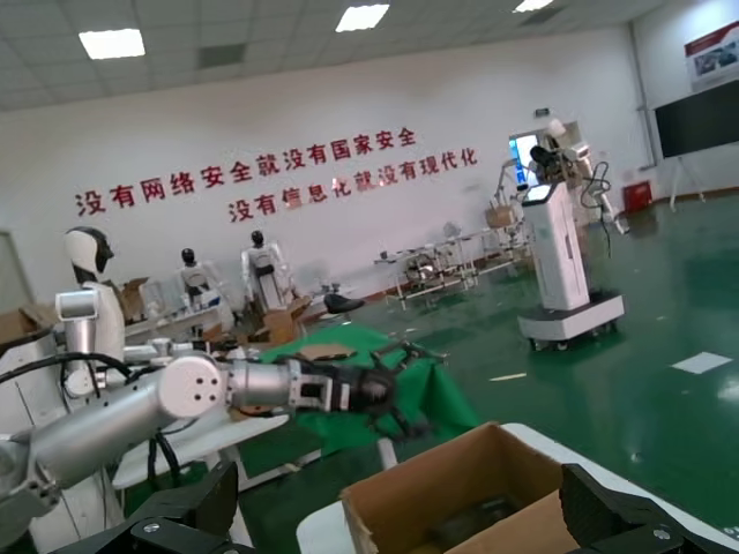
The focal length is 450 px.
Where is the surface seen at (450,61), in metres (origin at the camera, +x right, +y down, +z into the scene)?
(1.231, -3.404, 7.018)

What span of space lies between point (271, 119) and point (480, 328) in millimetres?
4024

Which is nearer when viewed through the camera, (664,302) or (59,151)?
(664,302)

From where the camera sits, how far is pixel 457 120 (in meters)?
7.047

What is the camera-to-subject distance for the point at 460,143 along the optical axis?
7.050 metres

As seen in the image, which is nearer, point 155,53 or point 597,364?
point 597,364

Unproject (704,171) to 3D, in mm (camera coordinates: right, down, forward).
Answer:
(4961, -1618, 6665)

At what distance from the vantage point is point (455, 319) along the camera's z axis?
15.944ft

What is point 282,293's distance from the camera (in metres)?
5.373

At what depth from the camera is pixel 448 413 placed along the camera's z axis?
68.28 inches

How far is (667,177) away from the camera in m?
7.156

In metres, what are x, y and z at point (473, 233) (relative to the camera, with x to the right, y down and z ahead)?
(1.493, -0.676, 6.634)

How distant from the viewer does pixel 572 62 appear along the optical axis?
754.5 cm

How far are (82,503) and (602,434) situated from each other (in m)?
2.369

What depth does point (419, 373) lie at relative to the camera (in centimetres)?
174.1

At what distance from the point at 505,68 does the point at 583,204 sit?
4.931 m

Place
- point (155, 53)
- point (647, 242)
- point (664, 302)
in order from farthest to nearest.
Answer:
1. point (647, 242)
2. point (155, 53)
3. point (664, 302)

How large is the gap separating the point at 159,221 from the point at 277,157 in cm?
173.6

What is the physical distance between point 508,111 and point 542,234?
4721 mm

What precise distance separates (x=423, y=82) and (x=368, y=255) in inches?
110.82

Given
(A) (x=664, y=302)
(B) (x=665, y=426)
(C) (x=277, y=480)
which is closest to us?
(B) (x=665, y=426)

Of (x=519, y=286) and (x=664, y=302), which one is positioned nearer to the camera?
(x=664, y=302)

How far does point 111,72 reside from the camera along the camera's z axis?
507.5 centimetres
